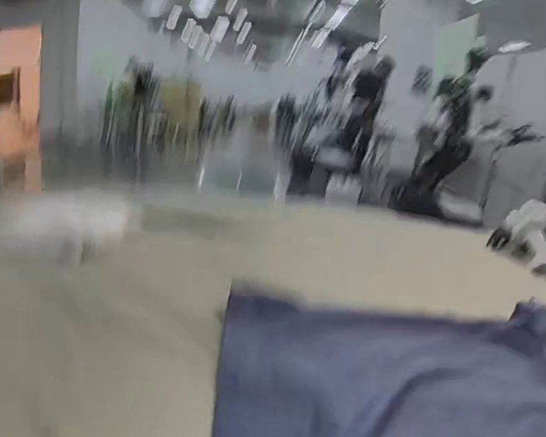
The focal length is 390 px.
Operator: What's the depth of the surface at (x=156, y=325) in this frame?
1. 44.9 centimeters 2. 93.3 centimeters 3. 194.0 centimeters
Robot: 1
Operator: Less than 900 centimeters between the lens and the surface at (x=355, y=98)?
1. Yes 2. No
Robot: 1
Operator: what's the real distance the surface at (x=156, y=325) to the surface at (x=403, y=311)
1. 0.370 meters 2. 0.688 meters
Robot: 1
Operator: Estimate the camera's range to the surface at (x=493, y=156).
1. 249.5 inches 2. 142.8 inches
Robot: 2
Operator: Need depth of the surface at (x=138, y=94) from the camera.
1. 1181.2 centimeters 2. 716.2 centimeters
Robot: 2
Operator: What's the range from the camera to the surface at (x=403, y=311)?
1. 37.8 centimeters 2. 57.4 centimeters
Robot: 2
